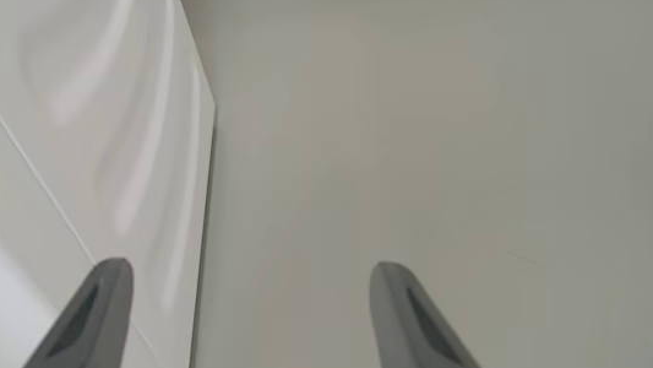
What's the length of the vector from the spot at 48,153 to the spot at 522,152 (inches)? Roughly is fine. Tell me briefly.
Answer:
I get 17 in.
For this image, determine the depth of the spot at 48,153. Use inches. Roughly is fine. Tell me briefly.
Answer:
Approximately 11 in.
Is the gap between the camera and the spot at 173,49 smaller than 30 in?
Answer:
yes
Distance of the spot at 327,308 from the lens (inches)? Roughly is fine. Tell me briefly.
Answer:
It's about 19 in away.
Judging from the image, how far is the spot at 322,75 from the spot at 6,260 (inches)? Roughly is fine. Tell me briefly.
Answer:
I'd say 21 in.
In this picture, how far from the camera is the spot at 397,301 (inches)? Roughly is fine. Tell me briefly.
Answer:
It's roughly 4 in from the lens.
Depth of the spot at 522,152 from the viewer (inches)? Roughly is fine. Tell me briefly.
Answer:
Depth: 23 in.
